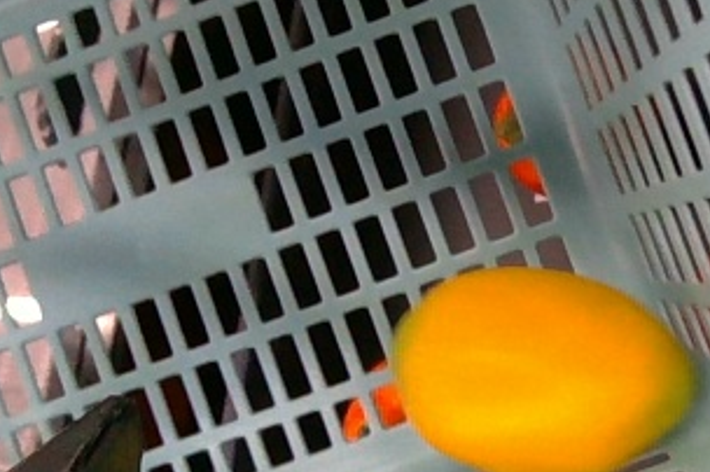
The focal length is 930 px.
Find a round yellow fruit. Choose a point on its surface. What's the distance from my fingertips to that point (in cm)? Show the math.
Where the fingertips would meet: pixel (531, 433), depth ≈ 10.0 cm
Round yellow fruit: pixel (538, 375), depth ≈ 26.3 cm
Ahead = object depth − fingertip depth = 26.3 − 10.0 = 16.3 cm
Right of the fingertips ≈ 1.5 cm
Down from the fingertips ≈ 2.0 cm
Total distance = √(ahead² + right² + down²) = √(16.3² + 1.5² + 2.0²) = 16.5 cm
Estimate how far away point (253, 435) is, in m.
0.32
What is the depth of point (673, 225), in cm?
25.4
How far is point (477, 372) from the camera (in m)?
0.27
